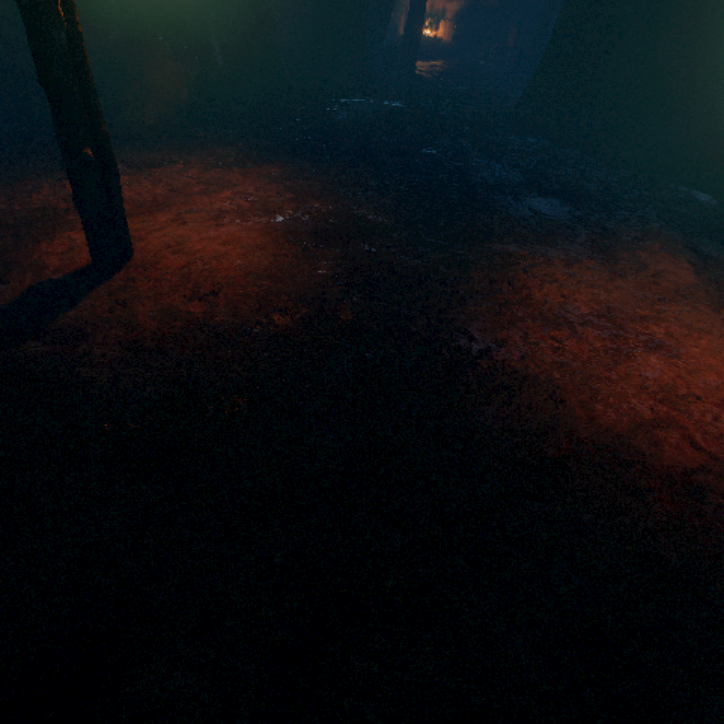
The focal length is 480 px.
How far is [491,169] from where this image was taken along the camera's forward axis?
10737 mm

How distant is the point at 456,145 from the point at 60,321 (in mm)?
9701

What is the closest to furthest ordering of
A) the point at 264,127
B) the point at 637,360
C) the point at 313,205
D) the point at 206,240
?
the point at 637,360, the point at 206,240, the point at 313,205, the point at 264,127

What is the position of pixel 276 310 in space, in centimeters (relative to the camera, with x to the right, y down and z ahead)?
(-106, -62, 595)

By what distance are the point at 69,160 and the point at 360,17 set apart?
435 inches

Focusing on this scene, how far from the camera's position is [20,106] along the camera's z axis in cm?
988

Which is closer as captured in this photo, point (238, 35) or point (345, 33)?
point (238, 35)

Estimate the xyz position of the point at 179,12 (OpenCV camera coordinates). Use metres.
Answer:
(-3.82, -7.26, 10.54)

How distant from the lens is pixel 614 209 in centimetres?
990

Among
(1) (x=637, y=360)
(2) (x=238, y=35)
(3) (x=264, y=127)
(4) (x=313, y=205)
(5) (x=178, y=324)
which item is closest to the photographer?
(5) (x=178, y=324)

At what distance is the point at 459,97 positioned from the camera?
15276mm

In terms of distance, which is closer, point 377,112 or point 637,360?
point 637,360

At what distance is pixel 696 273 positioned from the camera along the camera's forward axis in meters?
7.99

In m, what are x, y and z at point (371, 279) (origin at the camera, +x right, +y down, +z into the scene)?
(0.11, -1.10, 6.59)

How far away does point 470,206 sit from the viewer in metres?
8.69

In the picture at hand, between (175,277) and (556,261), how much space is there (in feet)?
18.2

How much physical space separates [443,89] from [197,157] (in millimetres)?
10007

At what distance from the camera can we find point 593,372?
5.74 metres

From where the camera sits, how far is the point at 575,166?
11.6 meters

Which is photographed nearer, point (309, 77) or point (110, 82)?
point (110, 82)

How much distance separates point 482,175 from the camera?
1031cm

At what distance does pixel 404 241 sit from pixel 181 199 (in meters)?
3.66

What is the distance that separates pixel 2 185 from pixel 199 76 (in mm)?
4823
